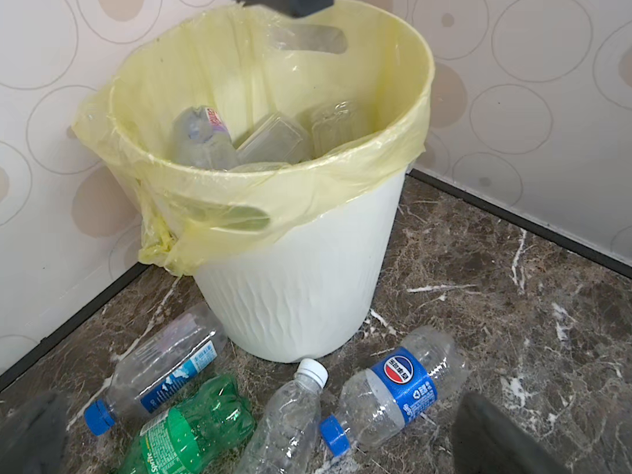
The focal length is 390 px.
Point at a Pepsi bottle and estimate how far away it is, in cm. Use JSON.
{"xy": [401, 392], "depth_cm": 36.9}
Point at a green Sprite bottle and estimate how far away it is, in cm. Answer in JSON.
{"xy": [183, 437], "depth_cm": 36.2}
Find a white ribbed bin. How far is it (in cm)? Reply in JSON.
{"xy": [298, 288], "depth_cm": 33.3}
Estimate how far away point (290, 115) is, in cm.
49.1
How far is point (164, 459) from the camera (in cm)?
35.6
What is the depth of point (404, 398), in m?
0.368
